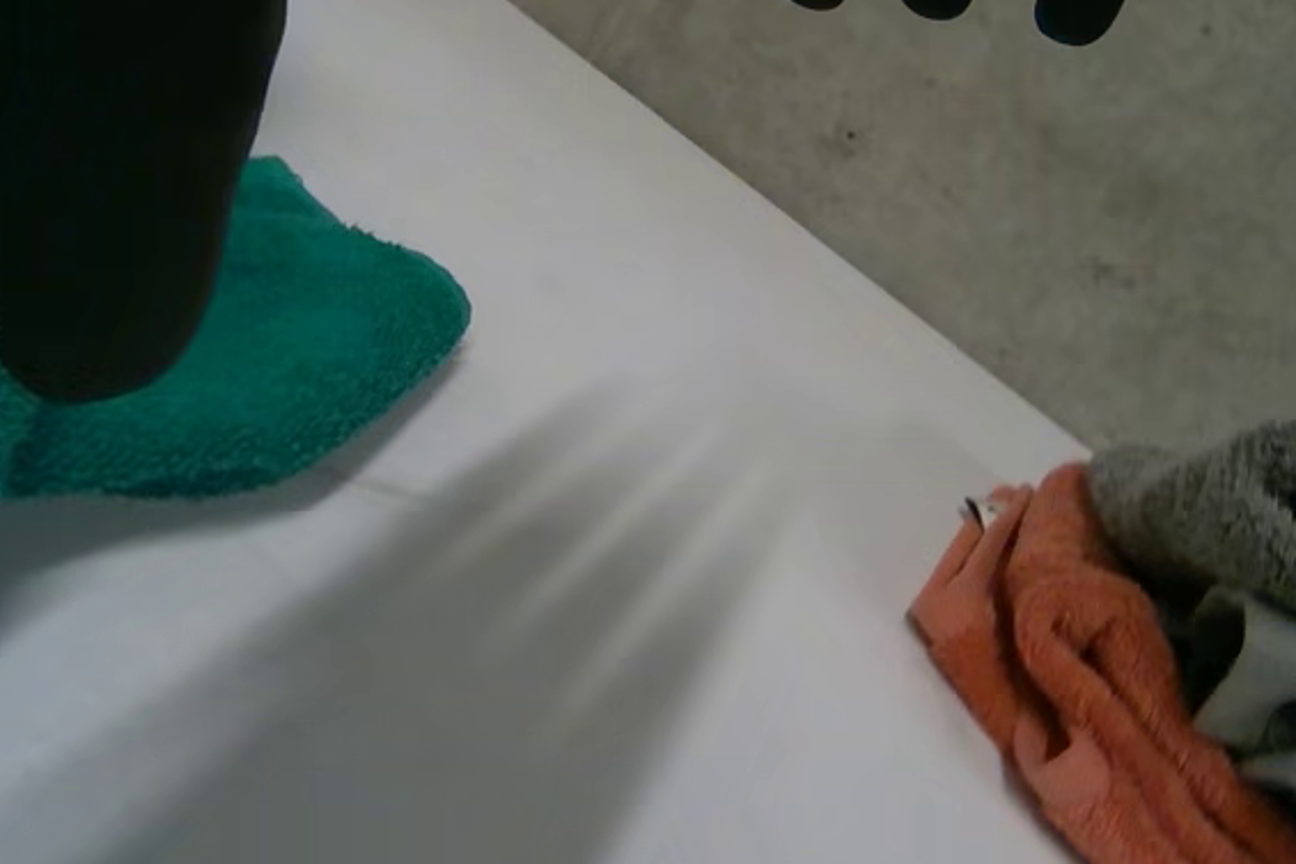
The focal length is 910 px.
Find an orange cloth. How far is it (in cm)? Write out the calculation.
Location: (1047, 642)
Opposite edges: (1016, 769), (1175, 673)
Size in the image = √((1175 − 1016)² + (769 − 673)²) = 186 px
Actual size ≈ 5.9 cm
Distance = focal length × actual size / size in the image = 910 × 5.9 / 186 = 28.9 cm
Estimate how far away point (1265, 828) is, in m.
0.267
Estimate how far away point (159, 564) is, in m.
0.201
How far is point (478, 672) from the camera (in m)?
0.223
